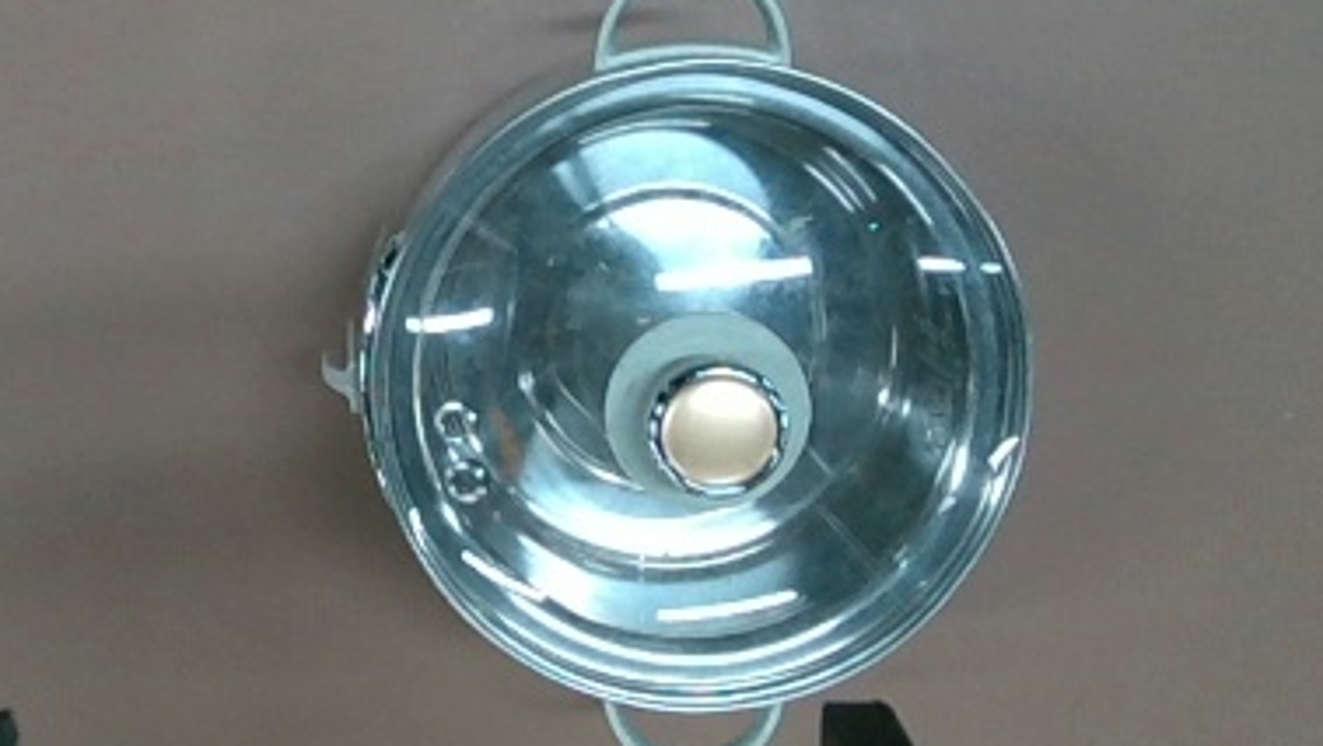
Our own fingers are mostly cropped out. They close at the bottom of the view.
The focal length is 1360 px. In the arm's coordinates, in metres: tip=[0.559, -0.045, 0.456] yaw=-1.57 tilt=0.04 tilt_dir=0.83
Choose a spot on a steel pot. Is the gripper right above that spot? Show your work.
Steel pot: at (687, 369)
Going straight down, the gripper lands at: (505, 304)
Gap right in the picture ≈ 0.063 m
Gap up in the picture ≈ -0.011 m
Picture right, in the arm's axes = (cos(yaw), sin(yaw)) = (cos(-1.57), sin(-1.57)) = (0.001, -1.000)
Picture up, in the arm's axes = (-sin(yaw), cos(yaw)) = (1.000, 0.001)
Move = gap right × picture right + gap up × picture up = 0.063 × (0.001, -1.000) + (-0.011) × (1.000, 0.001) = (-0.011, -0.063) m
Target = tip + move = (0.559, -0.045) + (-0.011, -0.063) = (0.548, -0.108) m
Length of the move = √((-0.011)² + (-0.063)²) = 0.064 m
Lined up (within 0.02 m)? 0.064 ≥ 0.02, so no
